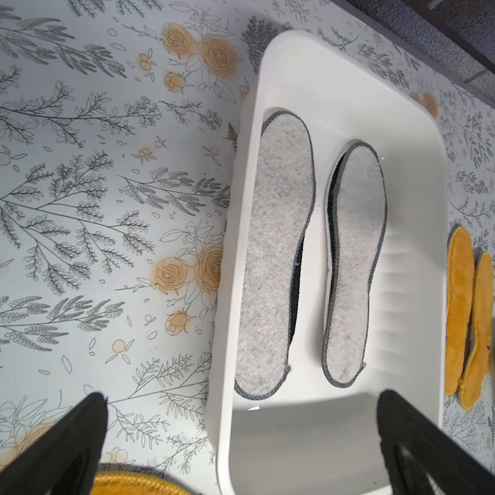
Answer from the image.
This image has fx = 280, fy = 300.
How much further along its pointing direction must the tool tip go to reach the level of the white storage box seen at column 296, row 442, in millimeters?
100
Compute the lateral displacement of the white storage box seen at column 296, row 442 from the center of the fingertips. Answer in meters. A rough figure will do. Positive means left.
-0.06
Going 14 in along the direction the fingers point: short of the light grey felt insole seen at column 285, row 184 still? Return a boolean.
False
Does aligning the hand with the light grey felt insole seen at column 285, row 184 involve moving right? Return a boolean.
True
